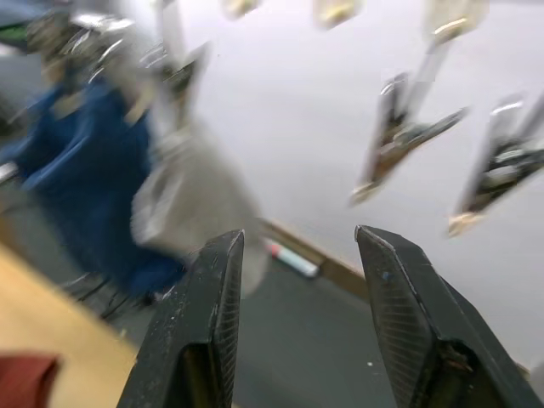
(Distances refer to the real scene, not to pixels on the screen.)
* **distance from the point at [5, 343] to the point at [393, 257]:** 321 mm
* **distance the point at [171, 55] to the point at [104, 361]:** 236 mm
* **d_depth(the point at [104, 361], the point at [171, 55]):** 63 mm
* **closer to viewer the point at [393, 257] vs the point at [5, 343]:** the point at [393, 257]
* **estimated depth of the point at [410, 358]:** 66 mm
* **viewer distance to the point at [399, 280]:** 71 mm
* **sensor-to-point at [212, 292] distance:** 67 mm
